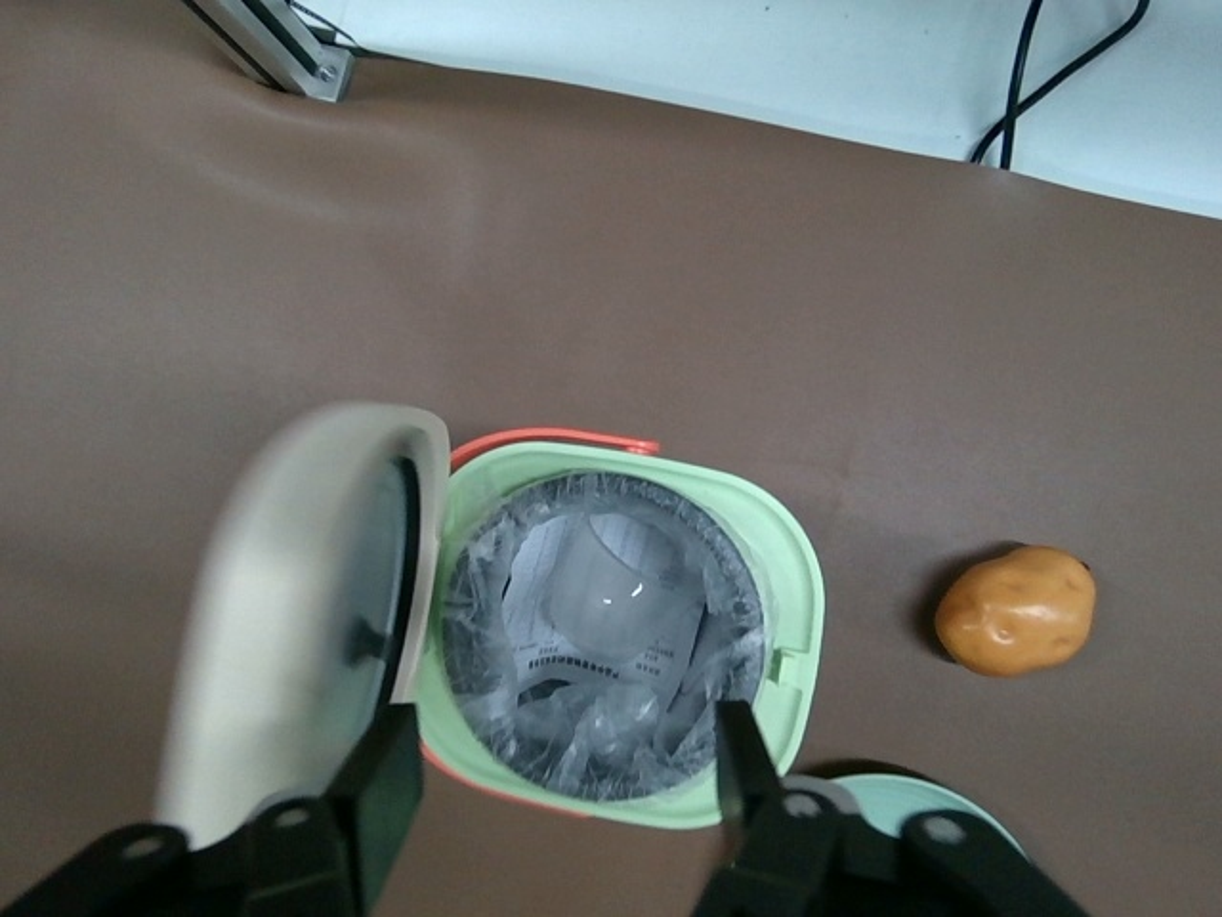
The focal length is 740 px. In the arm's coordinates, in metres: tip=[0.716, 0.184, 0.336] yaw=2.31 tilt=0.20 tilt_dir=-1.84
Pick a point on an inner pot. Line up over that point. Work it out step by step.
Inner pot: pixel (602, 642)
Where the gripper would land: (639, 603)
Offset right in the image ≈ -0.016 m
Offset up in the image ≈ -0.016 m
Image right, in the arm's axes = (cos(yaw), sin(yaw)) = (cos(2.31), sin(2.31)) = (-0.674, 0.739)
Image up, in the arm's axes = (-sin(yaw), cos(yaw)) = (-0.739, -0.674)
Move = offset right × image right + offset up × image up = -0.016 × (-0.674, 0.739) + (-0.016) × (-0.739, -0.674) = (0.023, -0.001) m
New position = tip + move = (0.716, 0.184) + (0.023, -0.001) = (0.739, 0.183) m
Distance to move = √(0.023² + (-0.001)²) = 0.023 m
Lined up before moving (within 0.02 m)? 0.023 ≥ 0.02, so no
